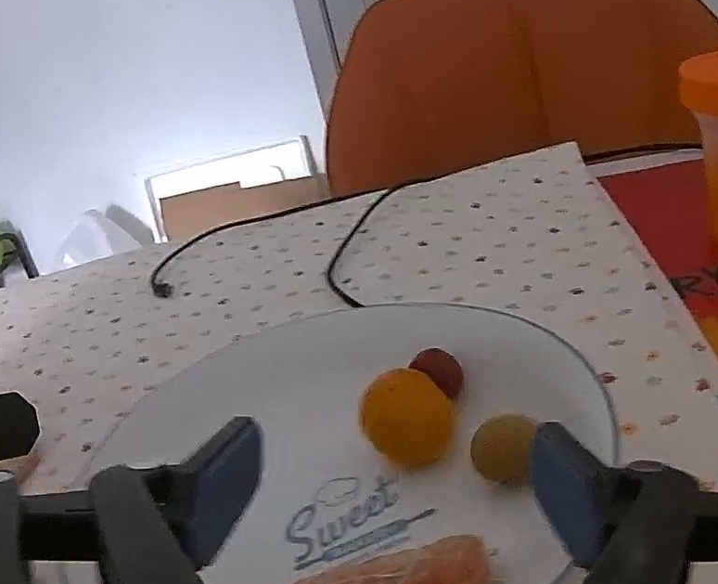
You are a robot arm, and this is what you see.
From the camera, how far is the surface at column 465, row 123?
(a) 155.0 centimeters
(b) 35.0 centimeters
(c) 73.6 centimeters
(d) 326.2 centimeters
c
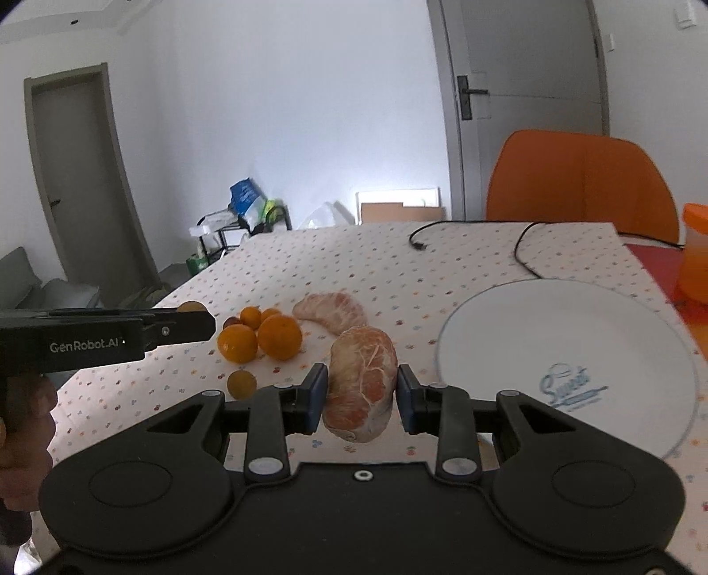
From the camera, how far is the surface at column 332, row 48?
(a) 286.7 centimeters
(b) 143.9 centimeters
b
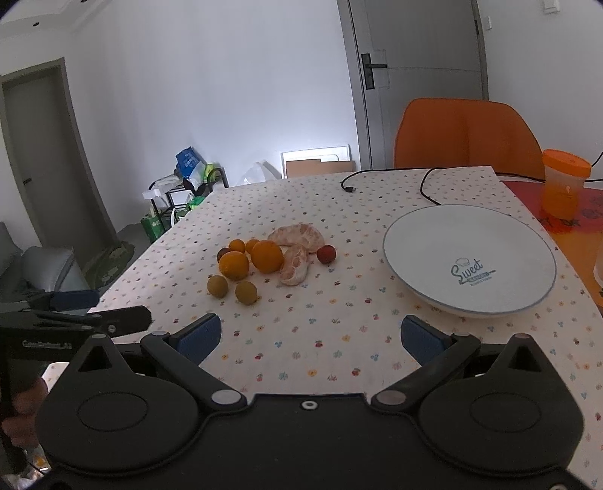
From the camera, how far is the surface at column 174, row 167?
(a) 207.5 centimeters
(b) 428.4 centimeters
a
